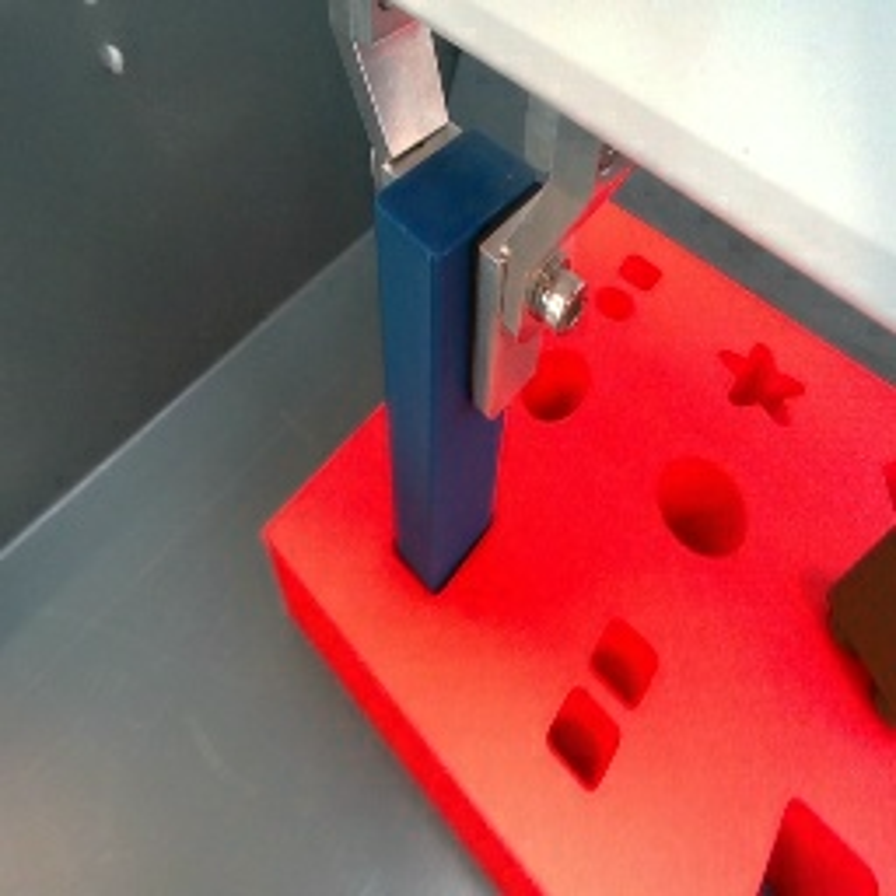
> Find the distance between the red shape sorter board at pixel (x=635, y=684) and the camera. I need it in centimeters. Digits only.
19.6
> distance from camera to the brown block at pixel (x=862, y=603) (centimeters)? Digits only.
17.3
